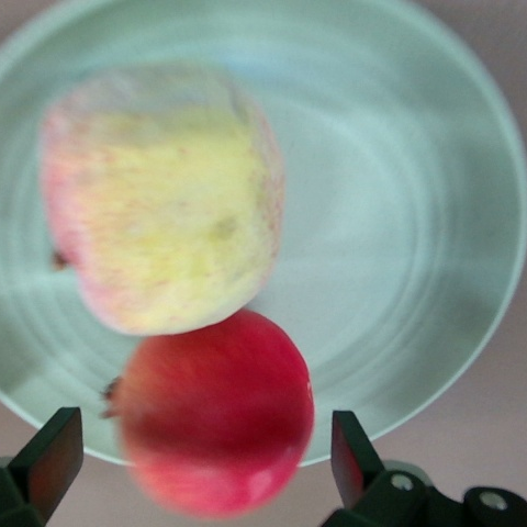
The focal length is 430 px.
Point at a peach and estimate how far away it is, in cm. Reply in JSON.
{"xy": [164, 175], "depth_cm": 9.7}
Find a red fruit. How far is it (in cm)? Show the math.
Position in the image: (212, 403)
Edges: (124, 446), (311, 391)
Apparent span = √((311 − 124)² + (446 − 391)²) = 195 px
Real span ≈ 6.7 cm
Depth = focal length × real span / apparent span = 430 × 6.7 / 195 = 14.8 cm
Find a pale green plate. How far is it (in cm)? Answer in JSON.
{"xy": [391, 288], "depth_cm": 19.8}
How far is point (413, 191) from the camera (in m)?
0.175
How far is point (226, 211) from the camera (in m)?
0.103
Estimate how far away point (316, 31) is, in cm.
13.7
